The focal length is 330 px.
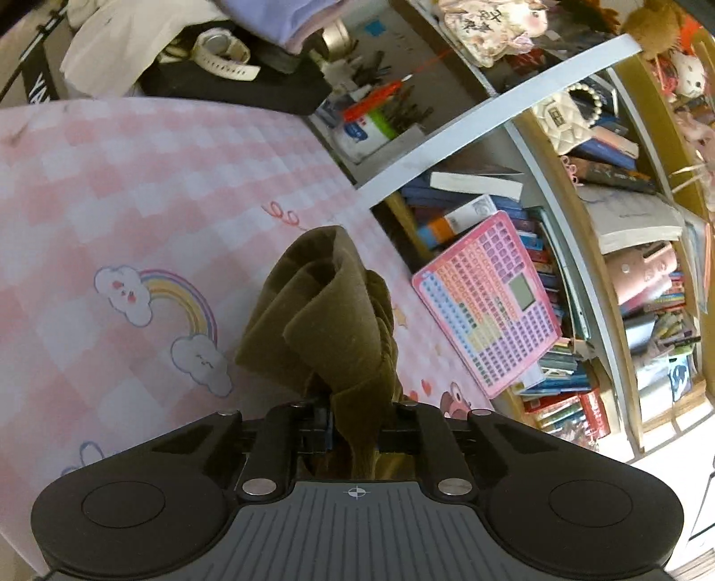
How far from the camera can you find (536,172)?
1.817ft

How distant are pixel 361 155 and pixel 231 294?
18.03 inches

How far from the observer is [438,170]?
491mm

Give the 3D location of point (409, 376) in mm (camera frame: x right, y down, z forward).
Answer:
(60, 79, 389)

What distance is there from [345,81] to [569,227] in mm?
557

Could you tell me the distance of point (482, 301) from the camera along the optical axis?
563 millimetres

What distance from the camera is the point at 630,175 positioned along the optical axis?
44.6 cm

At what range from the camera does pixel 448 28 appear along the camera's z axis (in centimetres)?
37.6

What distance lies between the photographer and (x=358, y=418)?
119mm

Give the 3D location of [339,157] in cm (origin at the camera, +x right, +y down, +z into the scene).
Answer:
(-3.6, -28.3, 57.9)

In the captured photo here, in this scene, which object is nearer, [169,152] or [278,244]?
[169,152]

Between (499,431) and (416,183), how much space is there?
575 millimetres

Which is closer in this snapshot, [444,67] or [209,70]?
[209,70]

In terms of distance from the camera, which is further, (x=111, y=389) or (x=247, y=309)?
(x=247, y=309)

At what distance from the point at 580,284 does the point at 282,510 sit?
0.775 meters

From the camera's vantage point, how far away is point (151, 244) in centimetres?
18.0

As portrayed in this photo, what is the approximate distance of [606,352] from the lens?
65.0 cm

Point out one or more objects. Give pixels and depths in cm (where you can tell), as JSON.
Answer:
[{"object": "pink checked mat", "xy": [134, 187], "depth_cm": 18.1}, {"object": "white watch", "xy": [223, 57]}, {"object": "olive-brown garment", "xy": [325, 313]}, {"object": "pink toy keyboard tablet", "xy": [487, 304], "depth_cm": 56.5}, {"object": "crowded bookshelf", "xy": [625, 267], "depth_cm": 47.0}]
